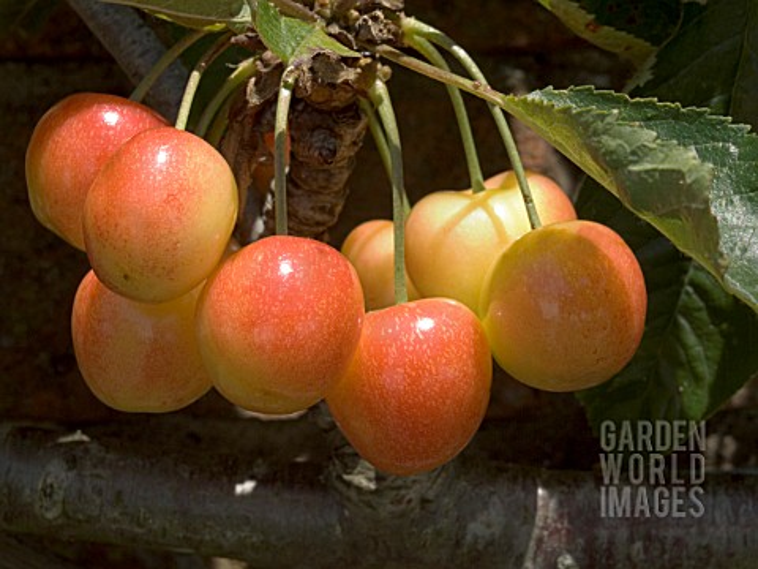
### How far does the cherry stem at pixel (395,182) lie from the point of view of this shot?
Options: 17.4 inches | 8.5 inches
8.5 inches

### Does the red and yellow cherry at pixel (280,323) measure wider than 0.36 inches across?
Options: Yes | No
Yes

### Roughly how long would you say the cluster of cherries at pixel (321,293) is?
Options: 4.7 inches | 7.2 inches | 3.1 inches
3.1 inches

